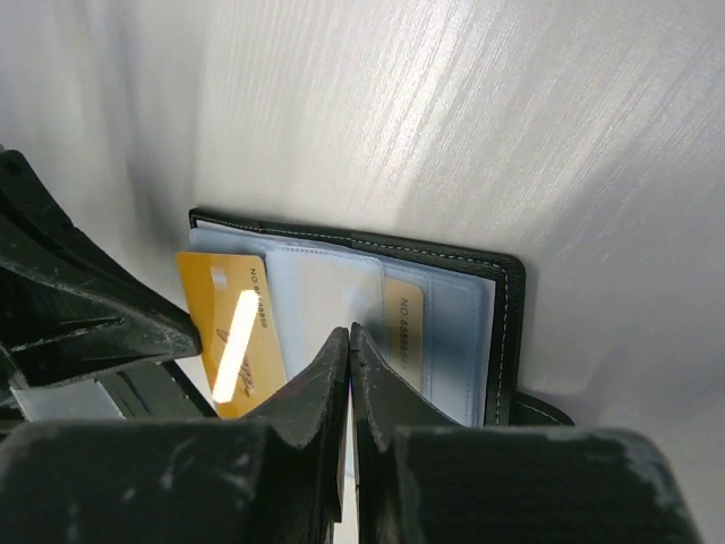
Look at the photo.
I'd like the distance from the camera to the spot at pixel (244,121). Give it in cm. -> 17 cm.
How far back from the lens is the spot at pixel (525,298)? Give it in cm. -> 12 cm.
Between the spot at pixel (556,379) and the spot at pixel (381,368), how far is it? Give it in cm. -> 5 cm.
